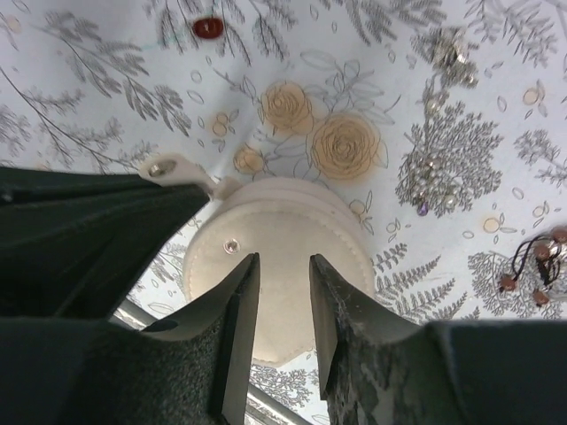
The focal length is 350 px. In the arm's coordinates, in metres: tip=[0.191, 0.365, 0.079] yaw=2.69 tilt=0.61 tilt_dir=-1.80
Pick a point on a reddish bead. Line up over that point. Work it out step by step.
Reddish bead: at (207, 28)
Going straight down, the gripper lands at: (291, 245)
Offset right in the picture ≈ -0.052 m
Offset up in the picture ≈ 0.106 m
Picture right, in the arm's axes = (cos(yaw), sin(yaw)) = (cos(2.69), sin(2.69)) = (-0.900, 0.436)
Picture up, in the arm's axes = (-sin(yaw), cos(yaw)) = (-0.436, -0.900)
Move = offset right · picture right + offset up · picture up = -0.052 · (-0.900, 0.436) + 0.106 · (-0.436, -0.900) = (0.001, -0.118) m
New position = tip + move = (0.191, 0.365) + (0.001, -0.118) = (0.192, 0.247) m
Length of the move = √(0.001² + (-0.118)²) = 0.118 m
Lined up already (within 0.02 m)? 0.118 ≥ 0.02, so no
